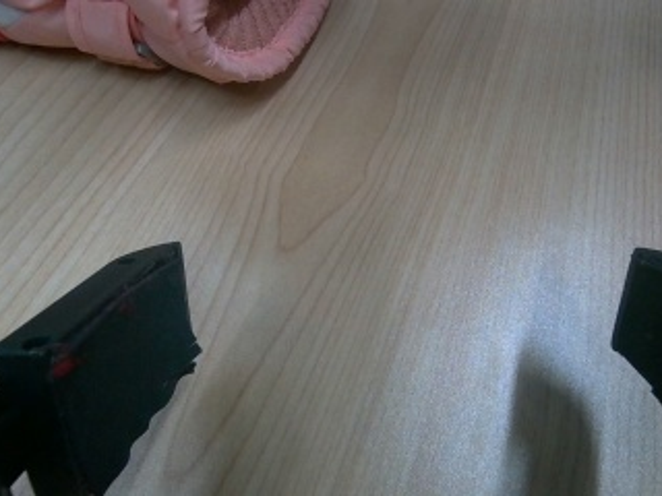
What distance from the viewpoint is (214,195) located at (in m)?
0.133

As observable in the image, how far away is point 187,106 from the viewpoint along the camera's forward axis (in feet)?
0.499

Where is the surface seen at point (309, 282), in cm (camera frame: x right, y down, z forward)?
(-0.5, 0.9, 11.7)

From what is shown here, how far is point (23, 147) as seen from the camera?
0.472 feet

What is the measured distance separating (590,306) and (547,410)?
0.031 m

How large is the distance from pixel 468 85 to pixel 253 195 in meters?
0.085

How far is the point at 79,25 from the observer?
14.5cm

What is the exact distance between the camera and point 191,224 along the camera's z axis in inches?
5.02

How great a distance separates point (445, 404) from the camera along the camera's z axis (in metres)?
0.100

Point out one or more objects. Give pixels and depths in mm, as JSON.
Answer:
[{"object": "dangling cuff", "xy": [232, 32], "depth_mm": 159}]

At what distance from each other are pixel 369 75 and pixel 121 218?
0.309ft

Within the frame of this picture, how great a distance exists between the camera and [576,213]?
0.415 feet

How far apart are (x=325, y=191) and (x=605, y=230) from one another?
3.20 inches

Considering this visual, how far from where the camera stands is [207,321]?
11.3 centimetres

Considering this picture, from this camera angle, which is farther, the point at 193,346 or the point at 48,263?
the point at 48,263

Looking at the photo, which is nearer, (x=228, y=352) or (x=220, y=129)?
(x=228, y=352)

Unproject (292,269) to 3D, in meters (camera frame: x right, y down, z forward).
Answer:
(-0.010, 0.006, 0.119)

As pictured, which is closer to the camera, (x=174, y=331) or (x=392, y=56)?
(x=174, y=331)
